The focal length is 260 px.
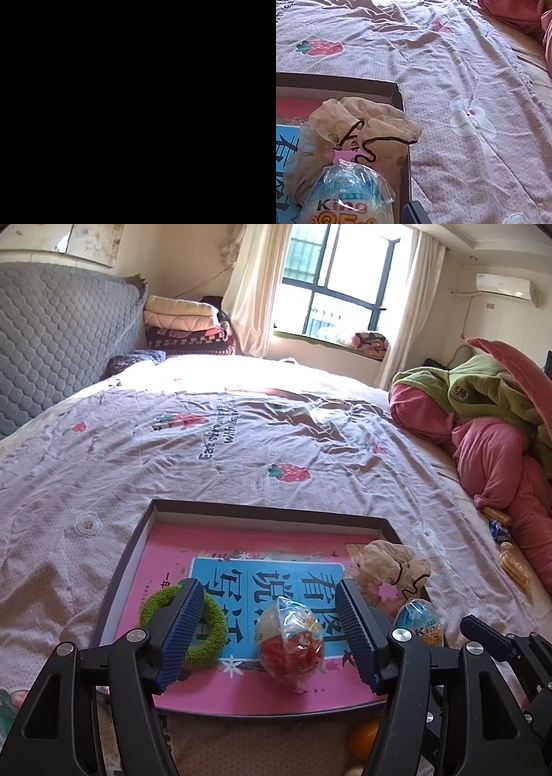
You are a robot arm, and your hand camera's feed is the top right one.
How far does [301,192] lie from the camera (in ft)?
0.55

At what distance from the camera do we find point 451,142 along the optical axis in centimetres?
27.6

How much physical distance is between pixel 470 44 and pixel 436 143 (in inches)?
12.28

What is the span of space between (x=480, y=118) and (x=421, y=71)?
0.378 feet

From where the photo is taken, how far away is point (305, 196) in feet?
0.55

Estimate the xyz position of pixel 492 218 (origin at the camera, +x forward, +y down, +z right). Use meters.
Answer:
(0.208, 0.088, 0.072)

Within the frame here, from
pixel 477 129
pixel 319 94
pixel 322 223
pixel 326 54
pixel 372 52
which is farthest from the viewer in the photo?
pixel 372 52

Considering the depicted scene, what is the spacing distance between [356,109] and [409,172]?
6.3 cm

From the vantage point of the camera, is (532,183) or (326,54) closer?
(532,183)

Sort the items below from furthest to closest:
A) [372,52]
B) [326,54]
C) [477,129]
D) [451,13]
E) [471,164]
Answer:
[451,13] > [372,52] > [326,54] > [477,129] > [471,164]

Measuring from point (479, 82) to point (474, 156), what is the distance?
176 mm

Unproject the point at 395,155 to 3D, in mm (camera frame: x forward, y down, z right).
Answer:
(183, 31, -12)

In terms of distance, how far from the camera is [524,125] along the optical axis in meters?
0.34

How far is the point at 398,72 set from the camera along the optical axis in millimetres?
372

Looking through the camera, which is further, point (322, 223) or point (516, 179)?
point (516, 179)

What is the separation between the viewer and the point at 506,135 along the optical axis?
0.32m

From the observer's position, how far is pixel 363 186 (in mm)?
133

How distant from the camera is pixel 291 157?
18.5 centimetres

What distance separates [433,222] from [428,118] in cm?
13.3

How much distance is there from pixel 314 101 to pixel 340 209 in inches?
7.29

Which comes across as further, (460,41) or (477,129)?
(460,41)

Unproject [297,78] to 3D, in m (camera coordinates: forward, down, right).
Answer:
(0.270, -0.040, -0.128)

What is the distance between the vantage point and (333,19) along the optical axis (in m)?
0.49
